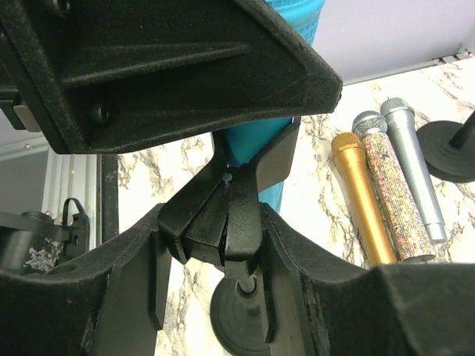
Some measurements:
Would the gripper have to move left or right to meet the gold mic near <348, 152>?
Right
Are my fingertips within 30 in of the microphone near <397, 113>?
Yep
Relative to the hand, does the glitter mic near <409, 235> fall on the left or right?
Right
